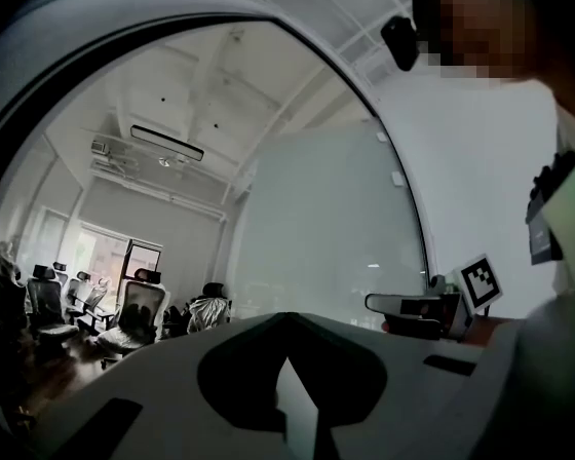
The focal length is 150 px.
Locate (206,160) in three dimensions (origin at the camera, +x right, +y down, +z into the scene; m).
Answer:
(-1.629, -1.440, 2.822)

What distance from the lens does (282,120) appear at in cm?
204.7

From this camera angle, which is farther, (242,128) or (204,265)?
(204,265)

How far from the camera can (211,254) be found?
125.20 inches

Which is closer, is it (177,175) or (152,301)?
(152,301)

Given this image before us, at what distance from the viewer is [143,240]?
2425 millimetres

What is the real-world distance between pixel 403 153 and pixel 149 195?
4081 millimetres

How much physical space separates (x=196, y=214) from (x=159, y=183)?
1058mm

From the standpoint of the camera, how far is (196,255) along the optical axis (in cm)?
299.7

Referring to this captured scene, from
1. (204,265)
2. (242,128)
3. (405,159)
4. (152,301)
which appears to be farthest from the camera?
(204,265)

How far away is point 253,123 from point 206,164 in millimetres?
1382

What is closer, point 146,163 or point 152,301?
point 152,301

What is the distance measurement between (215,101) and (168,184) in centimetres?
197.7

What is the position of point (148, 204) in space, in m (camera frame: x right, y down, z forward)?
(-2.932, -0.579, 2.593)

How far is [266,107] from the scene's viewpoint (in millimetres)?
1950

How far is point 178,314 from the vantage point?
177.3 cm

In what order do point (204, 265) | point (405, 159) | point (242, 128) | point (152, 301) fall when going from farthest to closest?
point (204, 265), point (242, 128), point (152, 301), point (405, 159)

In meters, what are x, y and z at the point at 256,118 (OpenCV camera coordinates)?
(-0.470, -1.743, 2.117)

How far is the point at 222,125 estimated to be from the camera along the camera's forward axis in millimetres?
2212

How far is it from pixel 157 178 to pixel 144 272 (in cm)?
233.0

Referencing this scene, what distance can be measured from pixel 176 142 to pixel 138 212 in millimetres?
1954

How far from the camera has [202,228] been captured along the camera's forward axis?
3.21m

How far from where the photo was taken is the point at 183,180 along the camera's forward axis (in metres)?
2.96
